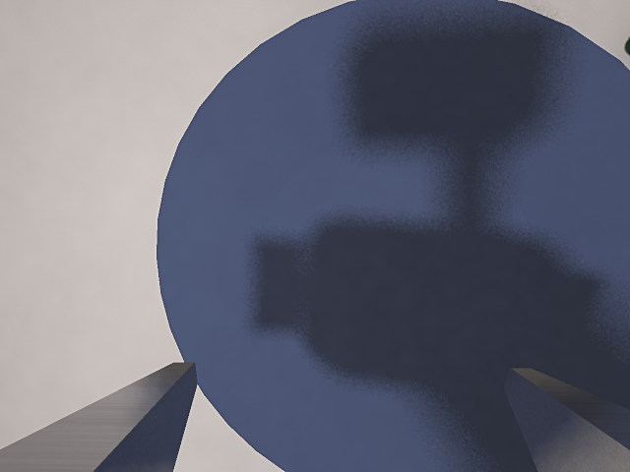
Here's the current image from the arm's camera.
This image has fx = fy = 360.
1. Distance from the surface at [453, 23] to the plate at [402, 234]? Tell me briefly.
My estimate is 7.5cm.
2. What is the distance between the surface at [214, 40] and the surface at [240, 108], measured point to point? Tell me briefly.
That's roughly 4.2cm.
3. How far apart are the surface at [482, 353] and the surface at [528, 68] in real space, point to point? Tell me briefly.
About 10.6cm apart.
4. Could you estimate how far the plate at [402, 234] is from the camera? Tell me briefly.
Maybe 14.6cm.
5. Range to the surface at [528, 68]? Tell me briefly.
Looks like 11.4cm.
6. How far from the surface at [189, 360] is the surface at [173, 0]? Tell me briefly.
The distance is about 16.3cm.
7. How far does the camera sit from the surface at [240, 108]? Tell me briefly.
The surface at [240, 108] sits about 14.2cm away.
